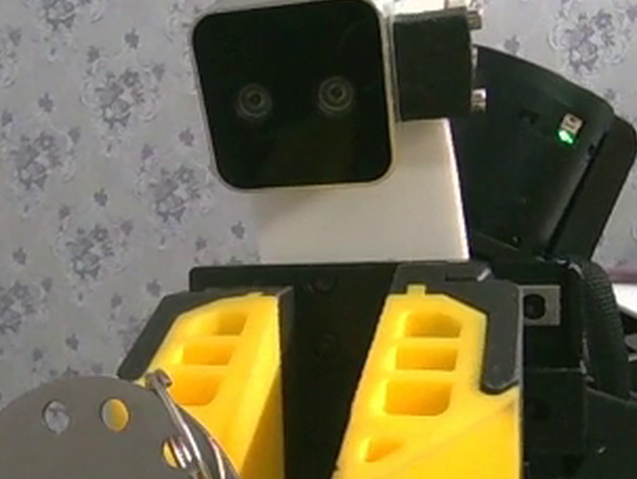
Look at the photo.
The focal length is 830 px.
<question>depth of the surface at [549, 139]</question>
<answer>approximately 9.9 inches</answer>
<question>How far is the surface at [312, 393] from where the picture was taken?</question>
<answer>approximately 7.5 inches</answer>
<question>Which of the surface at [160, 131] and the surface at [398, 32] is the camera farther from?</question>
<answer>the surface at [160, 131]</answer>
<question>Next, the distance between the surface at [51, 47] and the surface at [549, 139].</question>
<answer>approximately 19.6 inches</answer>
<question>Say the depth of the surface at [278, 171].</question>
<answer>approximately 7.5 inches</answer>
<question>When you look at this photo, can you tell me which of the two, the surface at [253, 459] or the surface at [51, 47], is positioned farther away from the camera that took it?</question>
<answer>the surface at [51, 47]</answer>
